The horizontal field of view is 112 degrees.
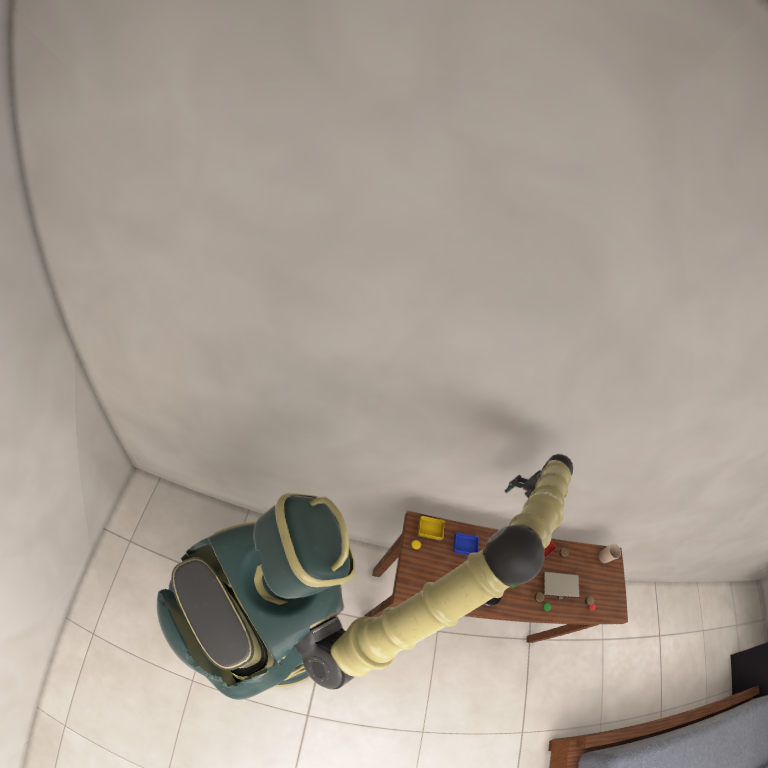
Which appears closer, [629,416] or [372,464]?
[629,416]

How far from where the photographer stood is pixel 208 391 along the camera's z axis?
4.442 feet

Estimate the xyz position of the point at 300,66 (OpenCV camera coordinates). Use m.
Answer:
(-0.161, -0.611, 0.573)

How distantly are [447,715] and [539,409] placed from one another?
1.731 m

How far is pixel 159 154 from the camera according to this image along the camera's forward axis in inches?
28.54

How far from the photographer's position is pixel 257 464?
5.527 ft

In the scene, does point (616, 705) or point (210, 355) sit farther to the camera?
point (616, 705)

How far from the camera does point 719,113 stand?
446 mm

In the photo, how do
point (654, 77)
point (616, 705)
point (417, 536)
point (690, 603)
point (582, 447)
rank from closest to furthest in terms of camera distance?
point (654, 77) < point (582, 447) < point (417, 536) < point (616, 705) < point (690, 603)

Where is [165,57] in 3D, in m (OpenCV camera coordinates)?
(-0.473, -0.706, 0.547)

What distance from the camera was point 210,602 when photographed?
0.694 m

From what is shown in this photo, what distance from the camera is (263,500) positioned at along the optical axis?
1.974 meters

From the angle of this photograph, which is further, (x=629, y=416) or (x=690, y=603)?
(x=690, y=603)

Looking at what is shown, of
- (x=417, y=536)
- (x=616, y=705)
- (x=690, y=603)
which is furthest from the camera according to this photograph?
(x=690, y=603)

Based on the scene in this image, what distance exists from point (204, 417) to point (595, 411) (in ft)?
4.740

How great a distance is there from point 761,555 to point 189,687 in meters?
4.032

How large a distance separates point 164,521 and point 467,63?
7.898 ft

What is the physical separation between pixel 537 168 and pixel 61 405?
74.36 inches

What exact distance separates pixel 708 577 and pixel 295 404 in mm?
3532

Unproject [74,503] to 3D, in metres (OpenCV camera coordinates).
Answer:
(-1.544, 0.596, 1.474)

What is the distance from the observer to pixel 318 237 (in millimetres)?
856

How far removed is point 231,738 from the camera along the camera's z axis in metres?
1.253

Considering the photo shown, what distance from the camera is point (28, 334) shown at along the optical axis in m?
1.018
